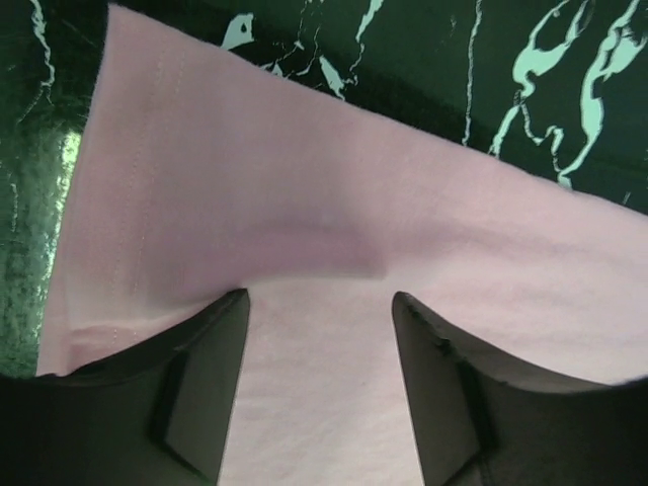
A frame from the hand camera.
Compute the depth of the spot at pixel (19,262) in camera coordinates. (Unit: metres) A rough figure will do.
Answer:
The camera is 0.12 m from the spot at pixel (19,262).
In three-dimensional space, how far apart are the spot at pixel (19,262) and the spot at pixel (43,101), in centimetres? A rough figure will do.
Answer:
5 cm or so.
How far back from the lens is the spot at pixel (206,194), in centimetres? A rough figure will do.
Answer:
The depth is 13 cm.
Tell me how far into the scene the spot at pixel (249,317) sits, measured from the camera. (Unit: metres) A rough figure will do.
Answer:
It's 0.15 m away.
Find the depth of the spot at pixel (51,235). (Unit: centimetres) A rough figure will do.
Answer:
Somewhere near 12 cm.
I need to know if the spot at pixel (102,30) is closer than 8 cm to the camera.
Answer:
No.
